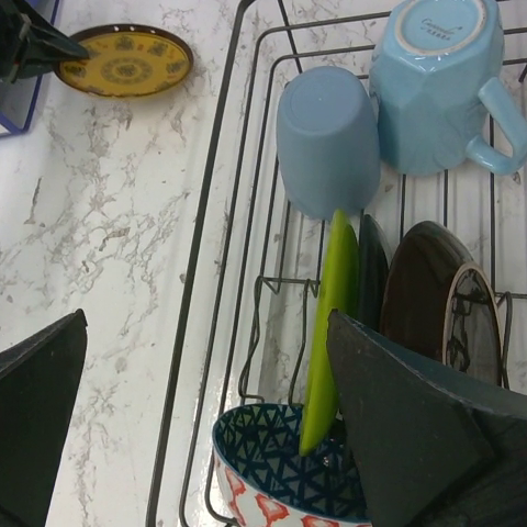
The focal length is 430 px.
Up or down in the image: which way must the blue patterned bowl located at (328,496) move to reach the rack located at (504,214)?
up
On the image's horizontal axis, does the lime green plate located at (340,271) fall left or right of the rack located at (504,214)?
left
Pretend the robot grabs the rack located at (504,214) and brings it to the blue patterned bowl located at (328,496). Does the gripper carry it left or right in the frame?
left
